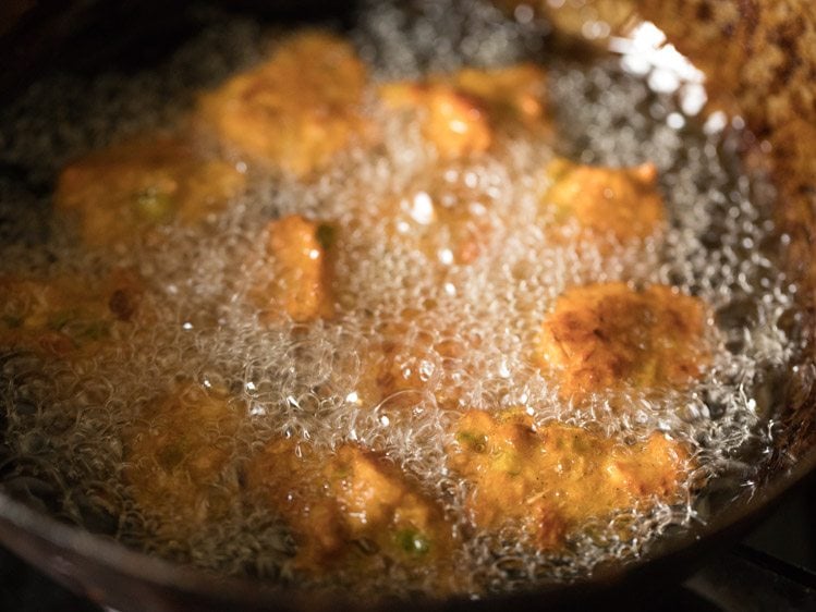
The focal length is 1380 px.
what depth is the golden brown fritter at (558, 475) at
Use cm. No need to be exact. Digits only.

37

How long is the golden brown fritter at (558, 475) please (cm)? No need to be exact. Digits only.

6

